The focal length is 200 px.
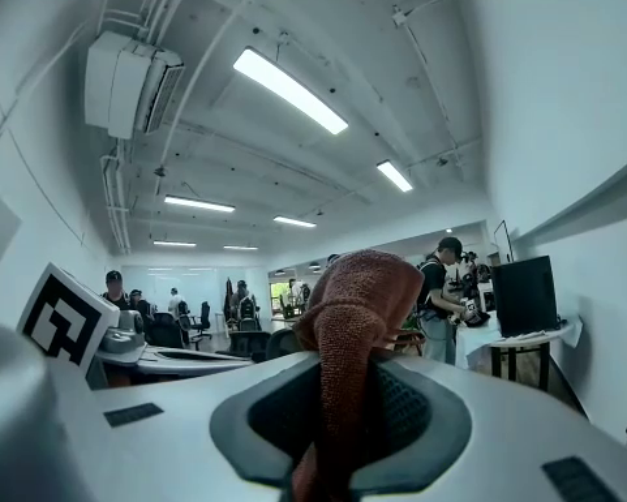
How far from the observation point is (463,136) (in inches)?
85.59

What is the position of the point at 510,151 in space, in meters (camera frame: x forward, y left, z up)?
(1.257, -1.929, 1.023)

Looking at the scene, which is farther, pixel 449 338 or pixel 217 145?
pixel 217 145

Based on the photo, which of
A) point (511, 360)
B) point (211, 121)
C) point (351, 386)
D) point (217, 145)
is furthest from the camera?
point (217, 145)

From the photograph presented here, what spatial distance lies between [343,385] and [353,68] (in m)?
2.541

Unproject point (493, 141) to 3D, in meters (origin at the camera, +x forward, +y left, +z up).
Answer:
(1.658, -2.202, 1.413)

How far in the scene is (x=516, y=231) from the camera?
5.627ft

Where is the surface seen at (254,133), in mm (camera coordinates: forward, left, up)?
(2634, 897, 1691)

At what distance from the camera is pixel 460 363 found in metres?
1.202

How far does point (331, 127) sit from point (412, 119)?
1353 mm

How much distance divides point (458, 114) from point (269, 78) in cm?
229.8

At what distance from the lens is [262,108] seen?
2.197 m

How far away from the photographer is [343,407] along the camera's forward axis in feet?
0.265

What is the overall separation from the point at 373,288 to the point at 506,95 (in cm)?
203.7

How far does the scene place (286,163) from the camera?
3382 millimetres

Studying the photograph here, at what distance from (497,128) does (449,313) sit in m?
2.065

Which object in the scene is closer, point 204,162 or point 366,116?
point 366,116

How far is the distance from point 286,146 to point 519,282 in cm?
335.3

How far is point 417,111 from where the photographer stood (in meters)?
2.079

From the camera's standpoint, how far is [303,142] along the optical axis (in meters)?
2.903

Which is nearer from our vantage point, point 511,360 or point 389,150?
point 511,360

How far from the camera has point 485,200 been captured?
3189mm

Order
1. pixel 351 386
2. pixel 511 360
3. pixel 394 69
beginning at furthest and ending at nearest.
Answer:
pixel 394 69 → pixel 511 360 → pixel 351 386
